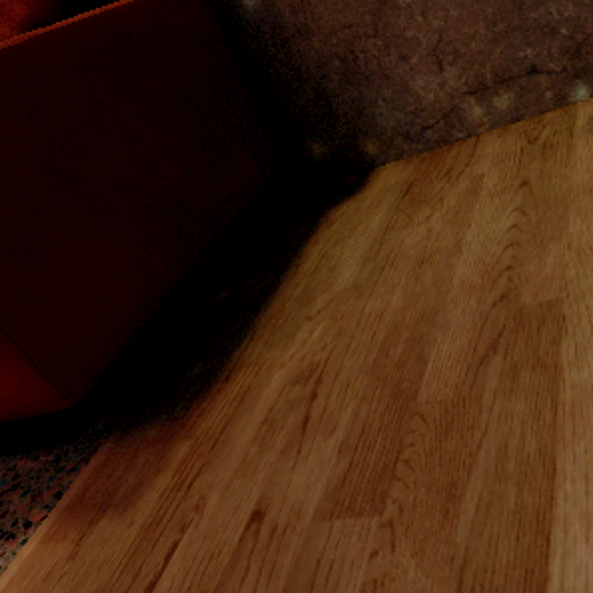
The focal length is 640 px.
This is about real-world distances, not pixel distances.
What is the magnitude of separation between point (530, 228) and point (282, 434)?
59cm

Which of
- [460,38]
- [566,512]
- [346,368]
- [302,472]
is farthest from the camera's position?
[460,38]

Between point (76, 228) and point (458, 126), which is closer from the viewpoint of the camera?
point (76, 228)

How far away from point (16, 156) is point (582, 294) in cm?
91

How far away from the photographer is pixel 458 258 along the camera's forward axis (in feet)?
3.87

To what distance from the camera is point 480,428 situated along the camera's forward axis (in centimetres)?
76

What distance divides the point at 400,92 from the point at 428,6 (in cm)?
20

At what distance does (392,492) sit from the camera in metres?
0.74

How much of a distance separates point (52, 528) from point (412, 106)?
1316 mm

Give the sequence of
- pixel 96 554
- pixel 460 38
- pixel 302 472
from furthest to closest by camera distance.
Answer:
pixel 460 38
pixel 96 554
pixel 302 472

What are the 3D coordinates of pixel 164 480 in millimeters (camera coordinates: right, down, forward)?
(-199, 289, 1004)

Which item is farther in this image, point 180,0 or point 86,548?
point 180,0

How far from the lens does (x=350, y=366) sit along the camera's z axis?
40.7 inches

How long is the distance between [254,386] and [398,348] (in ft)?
0.89

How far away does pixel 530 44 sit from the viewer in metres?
1.58

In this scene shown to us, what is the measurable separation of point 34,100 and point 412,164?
91 centimetres

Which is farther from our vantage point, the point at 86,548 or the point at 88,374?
the point at 88,374

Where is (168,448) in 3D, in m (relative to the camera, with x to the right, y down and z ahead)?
(-0.21, 0.26, 1.08)

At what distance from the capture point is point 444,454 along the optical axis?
2.46 feet

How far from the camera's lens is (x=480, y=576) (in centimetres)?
57

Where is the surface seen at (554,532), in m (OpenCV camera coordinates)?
(0.26, 0.23, 0.57)

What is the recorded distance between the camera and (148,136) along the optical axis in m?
1.44

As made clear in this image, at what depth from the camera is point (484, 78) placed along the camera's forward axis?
65.4 inches
